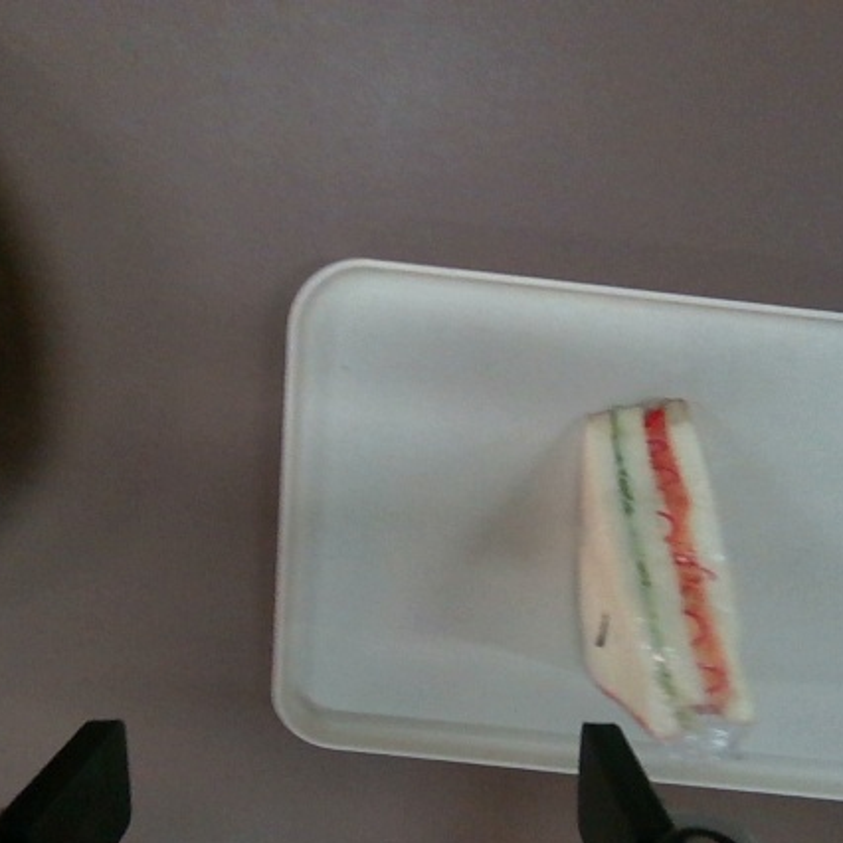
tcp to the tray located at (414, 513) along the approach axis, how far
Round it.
The tray located at (414, 513): 23 cm.
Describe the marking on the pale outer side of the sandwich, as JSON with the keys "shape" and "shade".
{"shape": "short thin bar", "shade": "dark"}
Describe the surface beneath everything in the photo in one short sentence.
It is a plain, flat, greyish-brown surface.
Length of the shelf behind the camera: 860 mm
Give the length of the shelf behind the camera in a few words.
860 mm
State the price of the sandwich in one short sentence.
The photo doesn't show what the sandwich costs, so I can't tell.
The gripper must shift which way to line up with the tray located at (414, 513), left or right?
For the tray located at (414, 513), it's right.
